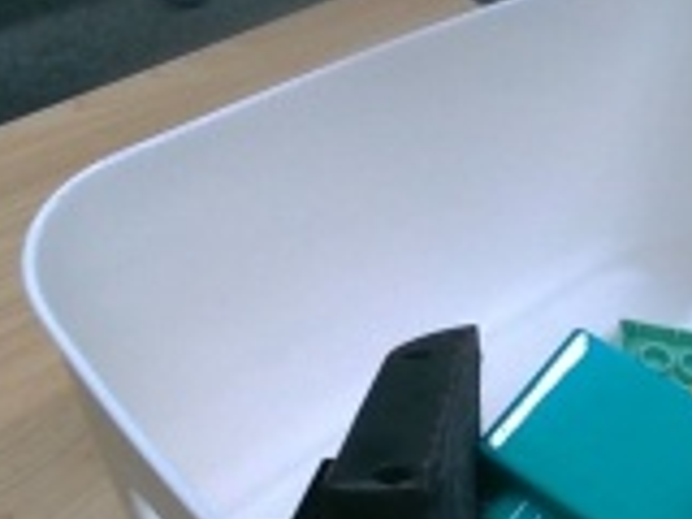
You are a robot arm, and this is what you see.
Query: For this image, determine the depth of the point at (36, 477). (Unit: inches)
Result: 13.2 in
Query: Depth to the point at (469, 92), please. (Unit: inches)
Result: 11.3 in
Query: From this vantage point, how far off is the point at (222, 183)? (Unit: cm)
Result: 24.5 cm
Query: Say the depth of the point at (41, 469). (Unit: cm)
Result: 33.9 cm
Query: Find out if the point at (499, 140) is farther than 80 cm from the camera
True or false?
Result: false
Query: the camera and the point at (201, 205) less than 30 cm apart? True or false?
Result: true
